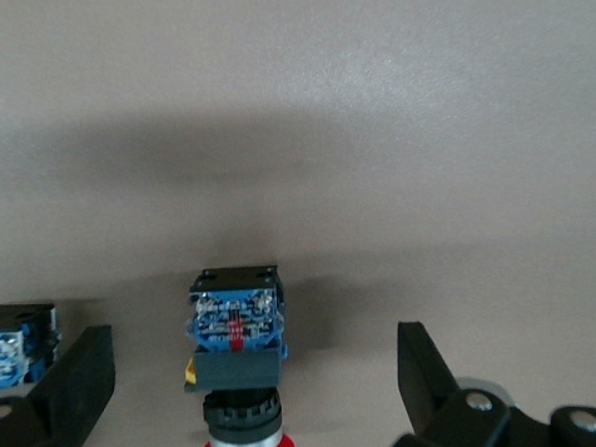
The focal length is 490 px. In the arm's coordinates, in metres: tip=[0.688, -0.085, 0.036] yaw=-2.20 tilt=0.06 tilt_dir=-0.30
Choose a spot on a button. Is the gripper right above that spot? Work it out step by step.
Button: pixel (241, 354)
Where the gripper would land: (259, 309)
Offset right in the picture ≈ -0.007 m
Offset up in the picture ≈ -0.018 m
Picture right, in the arm's axes = (cos(yaw), sin(yaw)) = (cos(-2.20), sin(-2.20)) = (-0.589, -0.808)
Picture up, in the arm's axes = (-sin(yaw), cos(yaw)) = (0.808, -0.589)
Move = offset right × picture right + offset up × picture up = -0.007 × (-0.589, -0.808) + (-0.018) × (0.808, -0.589) = (-0.010, 0.016) m
Target = tip + move = (0.688, -0.085) + (-0.010, 0.016) = (0.678, -0.069) m
Length of the move = √((-0.010)² + 0.016²) = 0.019 m
Lined up (within 0.02 m)? 0.019 < 0.02, so yes
